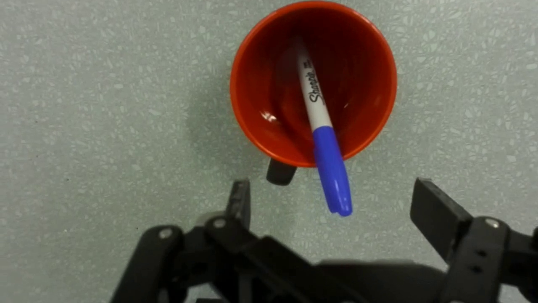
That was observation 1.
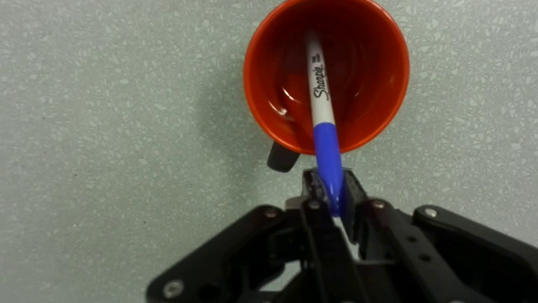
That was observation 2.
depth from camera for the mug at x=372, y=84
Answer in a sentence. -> From where the picture was taken, the mug at x=372, y=84 is about 19.8cm away.
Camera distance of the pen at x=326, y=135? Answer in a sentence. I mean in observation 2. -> From the look of it, the pen at x=326, y=135 is 17.3cm from the camera.
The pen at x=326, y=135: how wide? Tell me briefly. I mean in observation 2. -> The pen at x=326, y=135 is approximately 1.2cm in width.
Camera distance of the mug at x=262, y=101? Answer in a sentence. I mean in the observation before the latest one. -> From the look of it, the mug at x=262, y=101 is 22.5cm from the camera.
